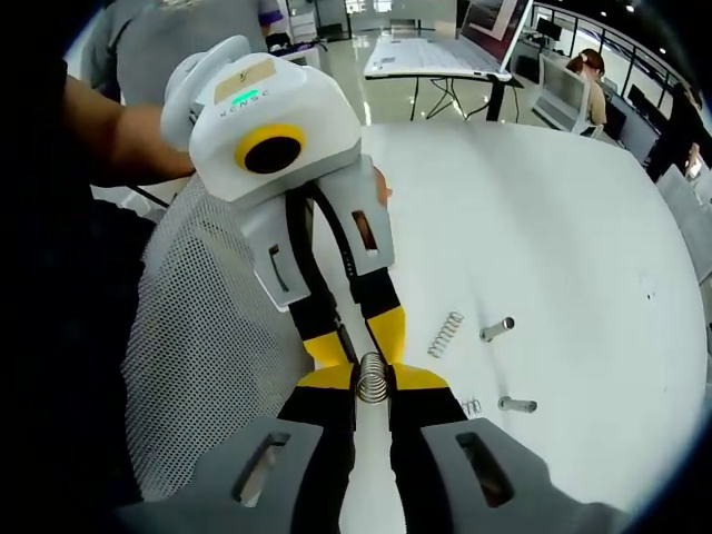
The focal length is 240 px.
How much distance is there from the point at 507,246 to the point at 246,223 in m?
0.298

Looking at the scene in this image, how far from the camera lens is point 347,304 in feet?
0.857

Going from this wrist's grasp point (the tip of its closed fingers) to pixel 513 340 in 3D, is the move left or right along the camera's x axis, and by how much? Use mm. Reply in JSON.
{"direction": "right", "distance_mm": 162}

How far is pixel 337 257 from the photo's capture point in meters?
0.292

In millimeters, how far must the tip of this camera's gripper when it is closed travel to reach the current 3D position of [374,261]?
62

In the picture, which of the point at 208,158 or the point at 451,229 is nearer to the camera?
the point at 208,158

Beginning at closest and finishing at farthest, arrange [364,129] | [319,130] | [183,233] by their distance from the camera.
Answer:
[319,130] < [183,233] < [364,129]

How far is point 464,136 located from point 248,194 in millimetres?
453

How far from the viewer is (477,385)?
20.1 centimetres

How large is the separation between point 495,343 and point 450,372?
61mm

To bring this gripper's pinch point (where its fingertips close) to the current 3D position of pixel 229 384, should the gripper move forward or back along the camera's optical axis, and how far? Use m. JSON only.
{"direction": "forward", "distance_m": 0.041}

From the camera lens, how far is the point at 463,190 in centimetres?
32.5

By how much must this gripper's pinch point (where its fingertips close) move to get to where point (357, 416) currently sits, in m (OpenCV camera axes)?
(-0.012, 0.092, 0.075)

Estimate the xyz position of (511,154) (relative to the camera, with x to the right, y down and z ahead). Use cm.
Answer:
(28.8, -21.5, 36.5)

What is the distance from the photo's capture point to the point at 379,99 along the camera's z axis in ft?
6.412

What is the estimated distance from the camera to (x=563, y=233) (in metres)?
0.271

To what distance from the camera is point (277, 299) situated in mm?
123

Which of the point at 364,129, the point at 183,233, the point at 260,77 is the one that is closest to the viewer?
the point at 260,77

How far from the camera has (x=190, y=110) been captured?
6.3 centimetres

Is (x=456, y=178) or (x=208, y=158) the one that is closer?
(x=208, y=158)

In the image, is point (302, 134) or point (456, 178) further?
point (456, 178)

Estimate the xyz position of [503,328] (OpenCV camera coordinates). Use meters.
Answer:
(0.121, 0.058, 0.177)

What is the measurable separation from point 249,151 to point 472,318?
0.822ft

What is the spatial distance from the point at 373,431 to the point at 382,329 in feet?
0.482

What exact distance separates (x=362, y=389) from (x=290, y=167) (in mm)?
110

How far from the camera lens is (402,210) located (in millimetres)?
317

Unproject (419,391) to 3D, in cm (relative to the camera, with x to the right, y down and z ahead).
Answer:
(2.1, 5.0, 8.1)
